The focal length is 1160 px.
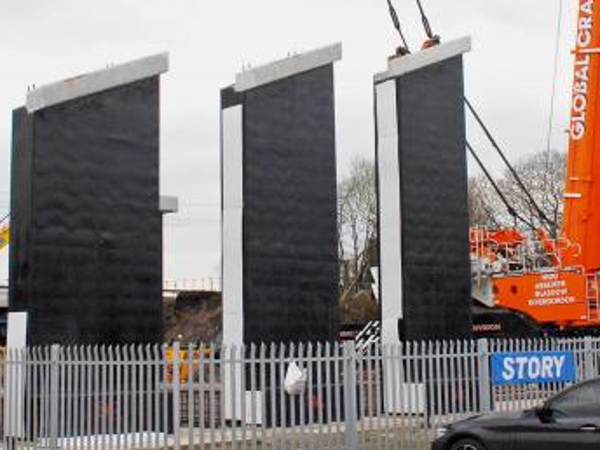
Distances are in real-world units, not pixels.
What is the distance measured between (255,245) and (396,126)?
4.19 m

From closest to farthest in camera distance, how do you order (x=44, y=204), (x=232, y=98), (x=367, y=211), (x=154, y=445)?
(x=154, y=445), (x=44, y=204), (x=232, y=98), (x=367, y=211)

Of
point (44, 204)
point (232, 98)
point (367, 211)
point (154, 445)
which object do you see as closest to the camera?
point (154, 445)

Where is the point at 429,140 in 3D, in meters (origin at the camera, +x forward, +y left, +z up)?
(23.82, -2.68, 1.75)

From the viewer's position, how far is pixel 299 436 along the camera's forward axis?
13.7 m

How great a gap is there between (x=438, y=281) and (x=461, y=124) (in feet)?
11.1

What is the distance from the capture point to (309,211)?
22.2m

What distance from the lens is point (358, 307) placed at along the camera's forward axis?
2425 inches

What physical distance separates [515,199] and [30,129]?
55.2m

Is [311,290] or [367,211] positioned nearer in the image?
[311,290]

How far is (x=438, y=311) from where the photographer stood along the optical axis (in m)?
23.8

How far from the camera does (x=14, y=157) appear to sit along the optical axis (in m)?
18.9

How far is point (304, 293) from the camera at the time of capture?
2200 cm

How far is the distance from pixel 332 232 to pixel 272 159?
1.94 meters

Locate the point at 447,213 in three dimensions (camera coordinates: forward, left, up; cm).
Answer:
(2407, -306, 24)

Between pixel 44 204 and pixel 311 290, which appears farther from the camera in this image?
pixel 311 290

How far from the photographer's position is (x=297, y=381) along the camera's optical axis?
12.7 meters

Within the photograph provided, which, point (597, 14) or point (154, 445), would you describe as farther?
point (597, 14)

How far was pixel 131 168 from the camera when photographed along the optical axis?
1967cm

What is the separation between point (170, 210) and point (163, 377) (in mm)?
9991

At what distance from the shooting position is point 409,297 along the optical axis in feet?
76.3

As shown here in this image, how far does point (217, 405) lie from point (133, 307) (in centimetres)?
741

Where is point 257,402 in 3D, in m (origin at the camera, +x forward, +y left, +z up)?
(13.13, 0.48, -1.98)
